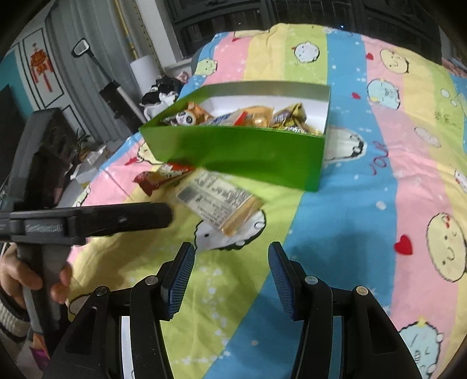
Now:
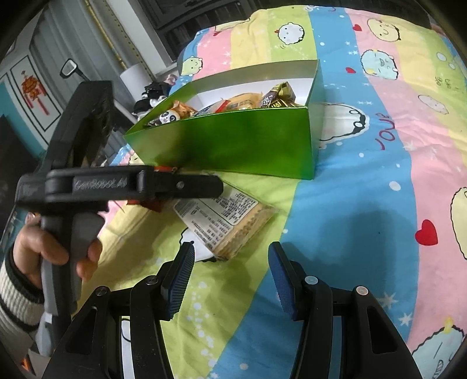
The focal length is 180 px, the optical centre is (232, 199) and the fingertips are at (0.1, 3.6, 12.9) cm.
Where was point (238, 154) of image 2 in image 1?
[249, 163]
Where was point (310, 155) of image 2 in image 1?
[318, 175]
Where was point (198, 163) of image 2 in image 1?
[210, 164]
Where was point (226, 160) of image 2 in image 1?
[237, 166]
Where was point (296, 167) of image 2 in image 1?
[302, 181]
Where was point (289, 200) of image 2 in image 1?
[293, 207]
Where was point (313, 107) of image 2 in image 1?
[323, 134]
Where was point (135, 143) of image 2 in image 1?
[151, 136]
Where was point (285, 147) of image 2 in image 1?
[295, 165]
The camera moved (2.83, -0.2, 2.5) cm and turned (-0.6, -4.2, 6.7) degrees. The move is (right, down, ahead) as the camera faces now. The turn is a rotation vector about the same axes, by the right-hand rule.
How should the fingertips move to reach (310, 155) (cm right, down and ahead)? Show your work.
Match in image 1: (318, 175)
Lens distortion: too large to triangulate
Estimated depth ≈ 12.8 cm
Right of the camera ≈ 6.1 cm
Down from the camera ≈ -3.4 cm
From the fingertips = (right, down, depth) − fingertips = (6.1, -3.4, 12.8) − (0.1, 3.6, 12.9) = (6.0, -7.0, -0.1) cm
Would closing now pinch that exact spot? no
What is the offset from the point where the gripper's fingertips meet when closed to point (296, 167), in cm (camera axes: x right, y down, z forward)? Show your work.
Match in image 1: (302, 181)
Lens distortion: too large to triangulate
Estimated depth ≈ 14.6 cm
Right of the camera ≈ 5.5 cm
Down from the camera ≈ -2.7 cm
From the fingertips = (right, down, depth) − fingertips = (5.5, -2.7, 14.6) − (0.1, 3.6, 12.9) = (5.4, -6.3, 1.7) cm
Would closing now pinch that exact spot? no
